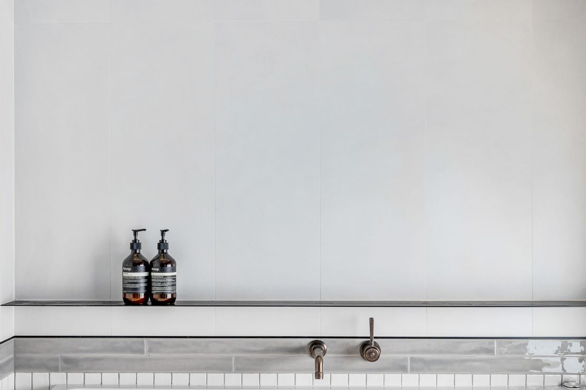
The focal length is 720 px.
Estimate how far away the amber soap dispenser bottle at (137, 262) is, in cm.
215.0
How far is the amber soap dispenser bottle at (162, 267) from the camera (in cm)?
216.0
